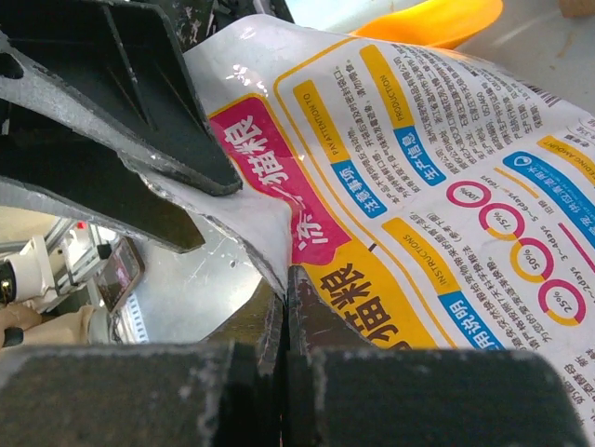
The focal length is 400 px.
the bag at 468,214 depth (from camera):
6.7 inches
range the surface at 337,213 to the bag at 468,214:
2.2 inches
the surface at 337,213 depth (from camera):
6.9 inches
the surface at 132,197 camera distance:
6.4 inches
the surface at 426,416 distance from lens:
1.2 inches
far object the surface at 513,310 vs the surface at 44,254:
the surface at 44,254
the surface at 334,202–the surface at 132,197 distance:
3.4 inches
